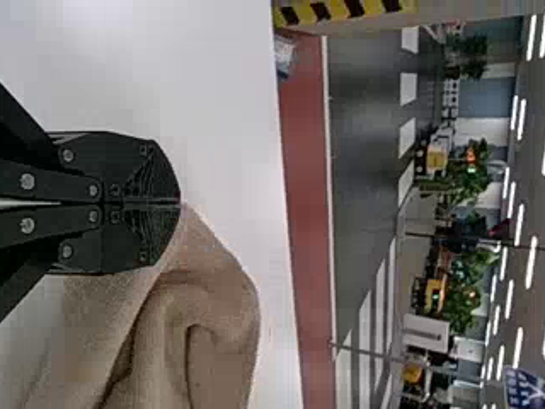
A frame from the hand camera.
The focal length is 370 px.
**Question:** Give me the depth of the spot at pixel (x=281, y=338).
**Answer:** 68.9cm.

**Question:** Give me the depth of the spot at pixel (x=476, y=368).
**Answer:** 1192.8cm.

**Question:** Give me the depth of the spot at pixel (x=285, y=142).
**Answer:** 255.6cm.

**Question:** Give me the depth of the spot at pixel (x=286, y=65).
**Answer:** 207.1cm.

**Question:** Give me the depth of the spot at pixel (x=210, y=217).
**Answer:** 48.5cm.

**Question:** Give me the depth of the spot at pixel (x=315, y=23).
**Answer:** 207.5cm.

